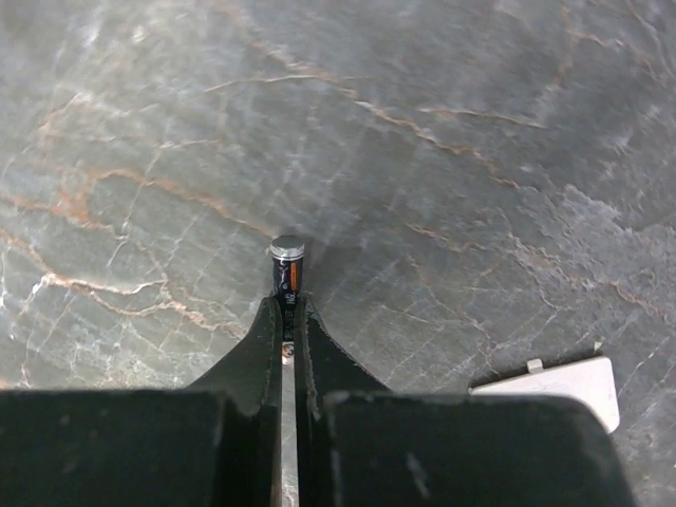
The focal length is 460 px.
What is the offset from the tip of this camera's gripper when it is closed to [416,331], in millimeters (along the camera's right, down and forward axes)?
(42, 9, 12)

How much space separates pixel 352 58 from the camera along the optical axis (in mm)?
125

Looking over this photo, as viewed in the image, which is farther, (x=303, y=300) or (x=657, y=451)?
(x=657, y=451)

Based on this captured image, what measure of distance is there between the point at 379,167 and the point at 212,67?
55 millimetres

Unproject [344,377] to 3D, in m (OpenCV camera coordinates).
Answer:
(0.001, 0.023, 0.084)

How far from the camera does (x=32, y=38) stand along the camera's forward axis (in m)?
0.12

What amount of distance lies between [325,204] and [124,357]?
9.0 cm

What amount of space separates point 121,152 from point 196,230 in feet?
0.10

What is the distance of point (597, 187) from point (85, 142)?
153 millimetres

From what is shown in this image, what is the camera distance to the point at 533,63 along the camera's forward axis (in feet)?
0.42

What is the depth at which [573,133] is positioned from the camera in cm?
13.8

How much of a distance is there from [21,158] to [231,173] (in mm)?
63

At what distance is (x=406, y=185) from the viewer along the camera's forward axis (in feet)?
0.46

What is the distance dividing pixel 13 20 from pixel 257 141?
0.07 m

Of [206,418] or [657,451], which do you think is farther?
[657,451]

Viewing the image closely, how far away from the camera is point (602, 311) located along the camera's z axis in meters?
0.16

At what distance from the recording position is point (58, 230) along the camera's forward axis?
0.446 ft

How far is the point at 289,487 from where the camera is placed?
0.299ft

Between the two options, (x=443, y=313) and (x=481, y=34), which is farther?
(x=443, y=313)

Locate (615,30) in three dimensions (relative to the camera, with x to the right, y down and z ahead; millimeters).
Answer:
(73, -59, 128)

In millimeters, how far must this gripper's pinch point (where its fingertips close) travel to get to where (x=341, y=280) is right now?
19

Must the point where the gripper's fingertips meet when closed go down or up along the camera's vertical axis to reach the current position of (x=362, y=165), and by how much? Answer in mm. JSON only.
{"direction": "up", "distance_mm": 43}

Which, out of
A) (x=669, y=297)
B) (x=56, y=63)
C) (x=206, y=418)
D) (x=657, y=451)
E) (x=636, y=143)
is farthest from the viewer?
(x=657, y=451)

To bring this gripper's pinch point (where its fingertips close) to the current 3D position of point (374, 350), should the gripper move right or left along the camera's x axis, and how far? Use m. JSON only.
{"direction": "right", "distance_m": 0.028}

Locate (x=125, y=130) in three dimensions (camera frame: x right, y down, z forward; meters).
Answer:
(-0.061, -0.036, 0.126)

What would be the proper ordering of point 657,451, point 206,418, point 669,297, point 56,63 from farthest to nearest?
point 657,451 → point 669,297 → point 56,63 → point 206,418

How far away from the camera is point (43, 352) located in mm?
153
